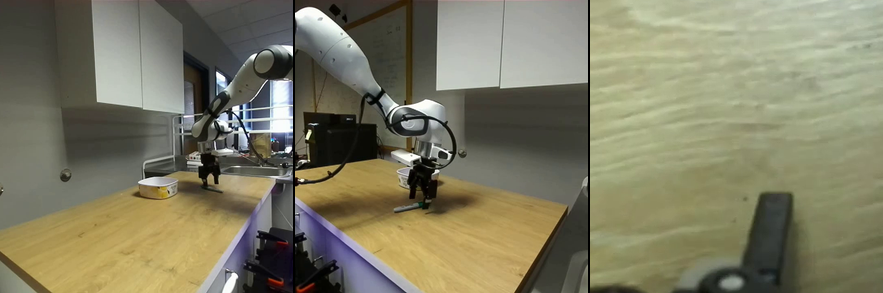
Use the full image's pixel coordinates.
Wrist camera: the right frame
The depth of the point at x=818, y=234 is 7.0 inches.
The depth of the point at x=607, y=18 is 6.8 inches.
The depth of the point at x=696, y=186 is 7.0 inches.
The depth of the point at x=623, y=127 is 7.0 inches.
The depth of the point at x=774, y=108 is 6.8 inches.
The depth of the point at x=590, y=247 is 7.2 inches.
